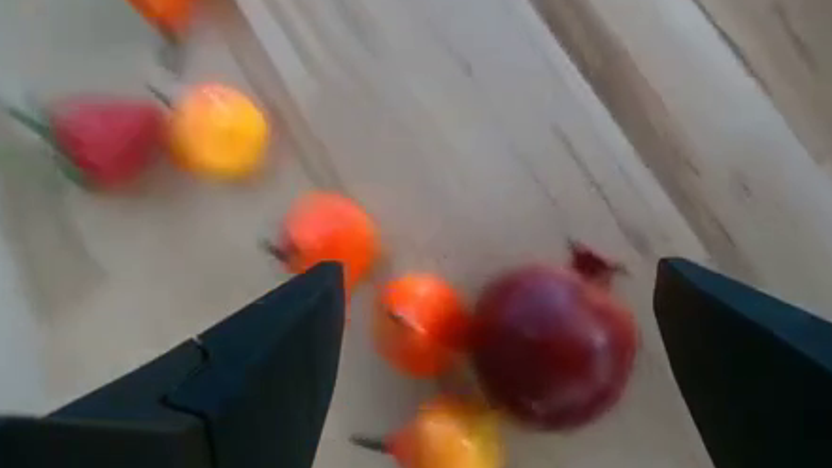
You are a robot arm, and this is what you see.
1. From the camera's view, which side of the dark red pomegranate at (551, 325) should you push, left or right, to slide it away from the red fruit at (104, 131)?
Options: right | left
left
2. In a copy of this image mirrored top-to-bottom, is the red fruit at (104, 131) to the right or left of the dark red pomegranate?
Options: left | right
left
